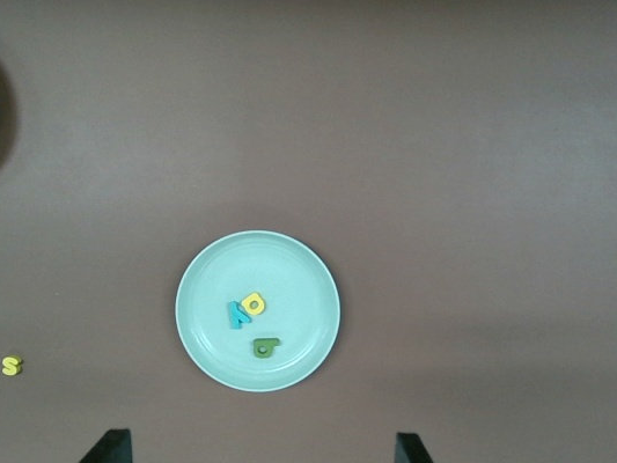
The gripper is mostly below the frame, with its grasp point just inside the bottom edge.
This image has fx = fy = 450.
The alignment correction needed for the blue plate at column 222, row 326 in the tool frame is 7.9 cm to the left and 4.6 cm down.
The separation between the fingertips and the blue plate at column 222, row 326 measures 40.9 cm.
